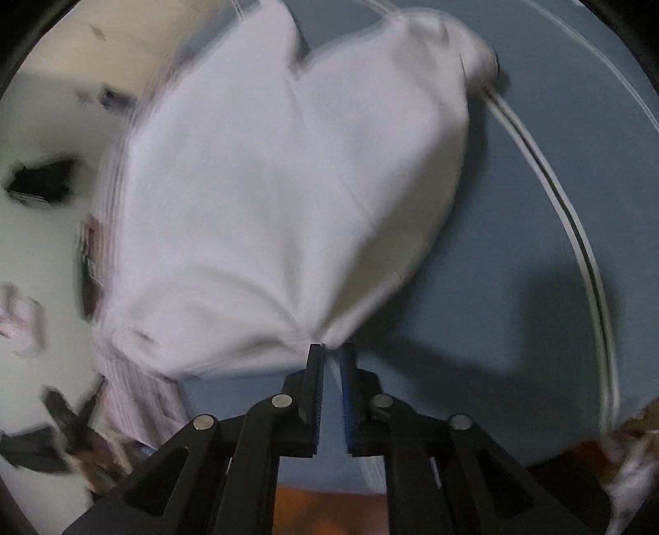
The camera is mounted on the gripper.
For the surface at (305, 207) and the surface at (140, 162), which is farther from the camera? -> The surface at (140, 162)
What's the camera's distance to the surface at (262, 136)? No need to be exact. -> 0.15 m
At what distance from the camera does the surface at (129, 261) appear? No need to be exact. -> 0.24 m
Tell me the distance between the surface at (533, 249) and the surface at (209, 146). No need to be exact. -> 0.24 m
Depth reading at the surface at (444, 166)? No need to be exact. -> 0.11 m
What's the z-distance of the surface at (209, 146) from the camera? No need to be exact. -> 0.18 m
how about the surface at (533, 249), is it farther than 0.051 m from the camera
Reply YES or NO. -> YES
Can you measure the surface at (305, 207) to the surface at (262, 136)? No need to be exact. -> 0.07 m
